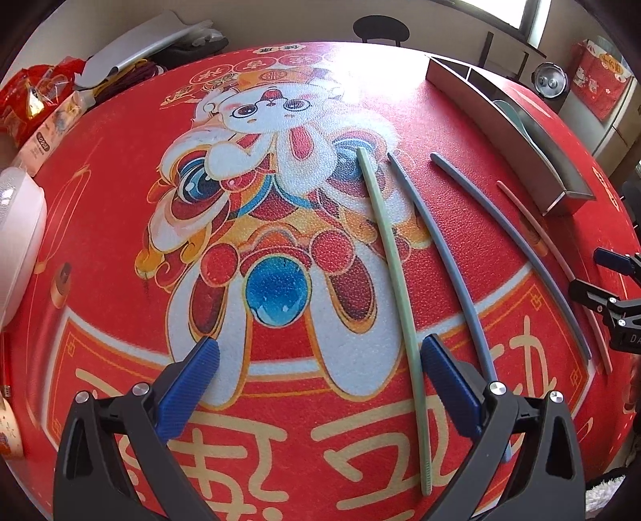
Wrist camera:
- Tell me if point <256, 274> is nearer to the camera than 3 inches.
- Nope
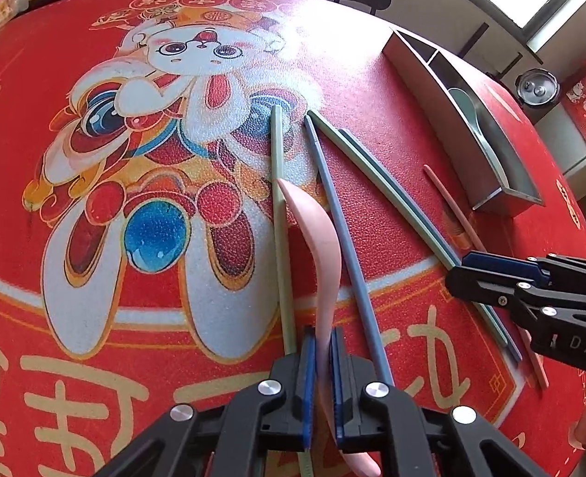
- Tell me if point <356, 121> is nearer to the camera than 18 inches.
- Yep
